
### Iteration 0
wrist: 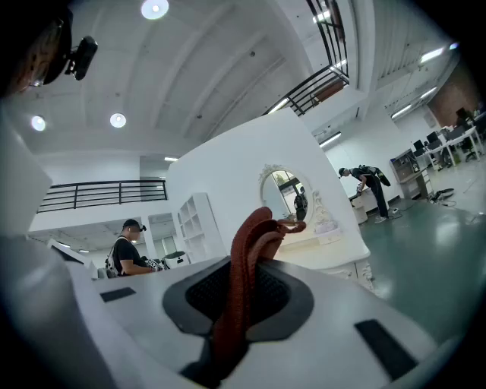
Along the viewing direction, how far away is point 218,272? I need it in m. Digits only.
0.08

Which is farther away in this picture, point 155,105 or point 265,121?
point 155,105

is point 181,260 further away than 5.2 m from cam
no


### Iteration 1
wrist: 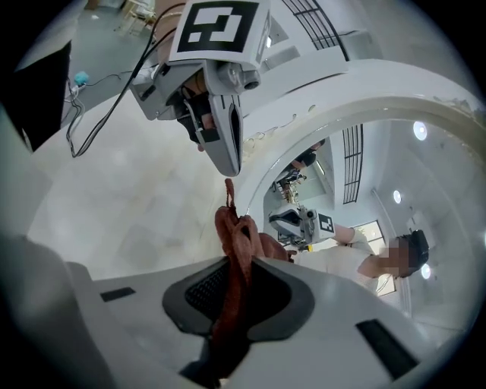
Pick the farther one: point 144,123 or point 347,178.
point 347,178

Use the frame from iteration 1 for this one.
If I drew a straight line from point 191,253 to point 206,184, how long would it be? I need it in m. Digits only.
0.17

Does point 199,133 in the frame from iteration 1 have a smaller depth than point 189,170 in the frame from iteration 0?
yes

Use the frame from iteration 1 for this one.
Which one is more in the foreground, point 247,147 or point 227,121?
point 227,121

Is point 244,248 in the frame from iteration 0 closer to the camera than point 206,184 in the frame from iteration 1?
yes

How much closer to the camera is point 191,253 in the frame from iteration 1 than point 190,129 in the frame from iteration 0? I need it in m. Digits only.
4.25

